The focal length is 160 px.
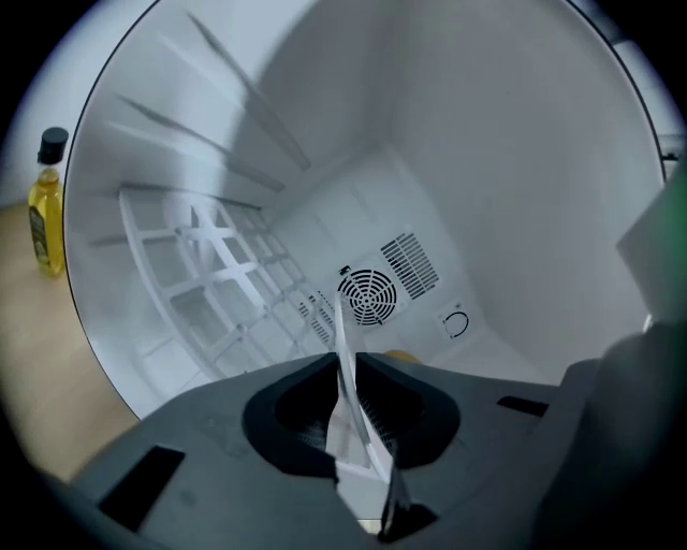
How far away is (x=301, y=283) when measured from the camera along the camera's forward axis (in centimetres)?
18.7

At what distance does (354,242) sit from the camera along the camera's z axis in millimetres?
195

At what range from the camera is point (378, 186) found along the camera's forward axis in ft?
0.584

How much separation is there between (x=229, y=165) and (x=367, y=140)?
15.7cm

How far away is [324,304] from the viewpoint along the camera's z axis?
211 mm

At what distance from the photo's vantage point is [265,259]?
0.470 ft

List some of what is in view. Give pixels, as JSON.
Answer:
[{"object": "thin white plate", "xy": [341, 321]}]

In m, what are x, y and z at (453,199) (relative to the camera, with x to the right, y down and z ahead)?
(0.111, -0.077, 0.142)

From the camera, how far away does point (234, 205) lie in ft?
0.436

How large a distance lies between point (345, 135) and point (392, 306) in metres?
0.212

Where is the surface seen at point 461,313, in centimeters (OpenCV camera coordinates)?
(16.9, 5.9, 20.7)

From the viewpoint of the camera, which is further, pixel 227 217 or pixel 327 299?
pixel 327 299

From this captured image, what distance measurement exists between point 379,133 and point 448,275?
19.9cm

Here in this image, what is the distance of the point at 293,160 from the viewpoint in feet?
0.443

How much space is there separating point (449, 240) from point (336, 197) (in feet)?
0.498

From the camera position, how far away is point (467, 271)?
190 millimetres

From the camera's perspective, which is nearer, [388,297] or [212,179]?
[212,179]

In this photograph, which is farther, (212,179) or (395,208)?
(395,208)
